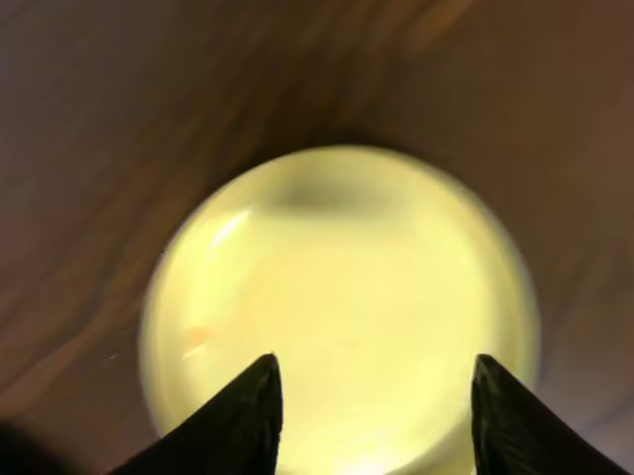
Q1. Is the pale yellow plate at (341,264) on the gripper's right or left side?
A1. left

Q2. What forward advance puts the fingertips level with the pale yellow plate in centimeters?
A2. 13.9

